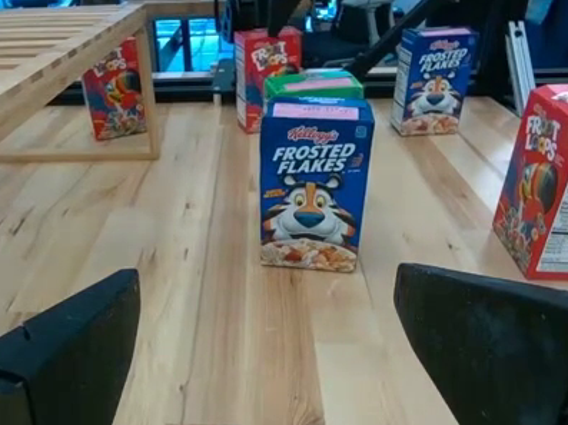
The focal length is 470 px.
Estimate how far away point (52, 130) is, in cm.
65.6
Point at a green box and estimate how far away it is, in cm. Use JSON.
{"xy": [328, 83], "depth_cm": 36.5}
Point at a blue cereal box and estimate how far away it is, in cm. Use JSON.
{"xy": [319, 129], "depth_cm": 31.3}
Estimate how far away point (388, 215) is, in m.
0.440
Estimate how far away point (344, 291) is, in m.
0.349
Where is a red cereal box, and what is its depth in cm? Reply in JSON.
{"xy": [112, 89], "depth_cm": 60.0}
